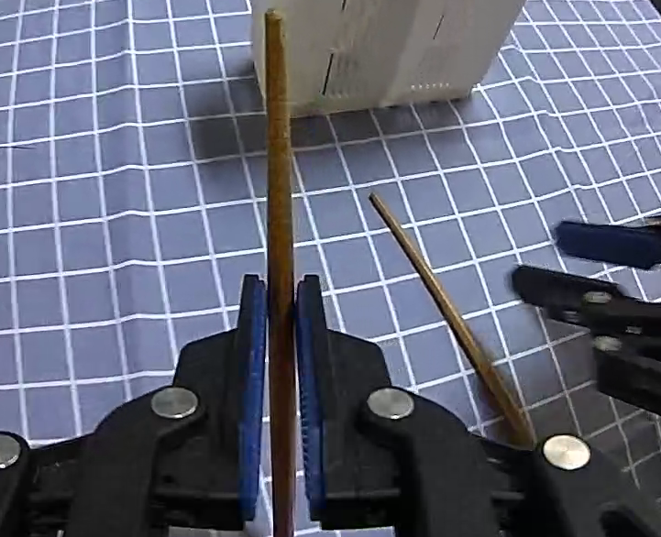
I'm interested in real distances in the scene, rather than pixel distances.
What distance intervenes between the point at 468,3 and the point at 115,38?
214 mm

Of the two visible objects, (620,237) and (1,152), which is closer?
(620,237)

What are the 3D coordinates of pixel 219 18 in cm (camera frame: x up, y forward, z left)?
(15.9, 33.1, 7.0)

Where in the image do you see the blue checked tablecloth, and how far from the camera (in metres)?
[63, 142], 0.283 metres

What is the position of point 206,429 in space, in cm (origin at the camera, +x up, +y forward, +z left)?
(-2.5, 8.2, 1.8)

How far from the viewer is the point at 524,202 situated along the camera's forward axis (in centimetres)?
31.4

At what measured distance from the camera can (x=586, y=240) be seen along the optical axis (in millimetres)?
238

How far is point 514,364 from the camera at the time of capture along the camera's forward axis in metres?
0.277

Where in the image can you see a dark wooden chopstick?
(277, 159)

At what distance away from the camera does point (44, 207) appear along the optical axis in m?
0.267

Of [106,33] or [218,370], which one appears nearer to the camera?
[218,370]

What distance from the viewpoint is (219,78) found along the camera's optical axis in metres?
0.313

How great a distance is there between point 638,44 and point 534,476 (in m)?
0.441

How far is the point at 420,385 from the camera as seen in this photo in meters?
0.266

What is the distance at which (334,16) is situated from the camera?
0.773 ft

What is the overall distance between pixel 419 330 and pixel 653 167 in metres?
0.213

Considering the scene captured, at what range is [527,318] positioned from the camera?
288 mm

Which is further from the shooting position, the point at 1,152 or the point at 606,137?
the point at 606,137

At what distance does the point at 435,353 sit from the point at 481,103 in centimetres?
16.3
